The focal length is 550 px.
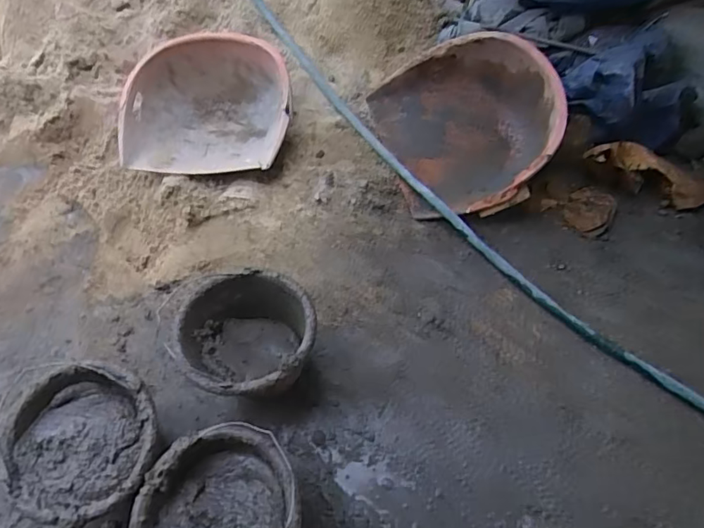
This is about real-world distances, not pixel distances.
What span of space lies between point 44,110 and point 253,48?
2.585 ft

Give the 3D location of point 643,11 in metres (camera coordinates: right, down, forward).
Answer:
(0.720, -0.623, 1.352)

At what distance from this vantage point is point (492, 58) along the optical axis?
128.7cm

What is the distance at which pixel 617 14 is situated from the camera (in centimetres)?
137.1

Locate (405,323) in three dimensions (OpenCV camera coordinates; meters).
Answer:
(0.110, 0.121, 1.117)

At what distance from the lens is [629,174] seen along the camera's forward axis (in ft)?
3.951

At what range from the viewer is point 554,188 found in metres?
1.254

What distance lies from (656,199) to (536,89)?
36.5 centimetres

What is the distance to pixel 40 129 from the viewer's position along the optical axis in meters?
1.704

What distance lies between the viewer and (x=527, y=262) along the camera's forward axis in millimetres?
1192

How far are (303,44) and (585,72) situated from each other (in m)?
0.769

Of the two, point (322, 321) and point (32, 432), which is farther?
point (322, 321)

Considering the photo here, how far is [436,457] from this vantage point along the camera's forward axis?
98.1cm

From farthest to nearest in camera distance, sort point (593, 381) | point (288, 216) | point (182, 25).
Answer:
point (182, 25), point (288, 216), point (593, 381)

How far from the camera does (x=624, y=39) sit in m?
1.321

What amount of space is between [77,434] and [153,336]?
28.0cm

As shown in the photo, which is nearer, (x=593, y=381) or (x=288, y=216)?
(x=593, y=381)

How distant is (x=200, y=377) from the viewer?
92.0cm

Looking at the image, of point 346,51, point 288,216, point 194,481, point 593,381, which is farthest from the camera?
point 346,51

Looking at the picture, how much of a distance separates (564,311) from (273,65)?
95.2cm

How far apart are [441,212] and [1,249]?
108.5 centimetres

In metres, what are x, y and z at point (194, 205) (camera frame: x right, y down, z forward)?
(-0.381, -0.140, 1.325)

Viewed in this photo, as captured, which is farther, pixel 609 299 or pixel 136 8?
pixel 136 8
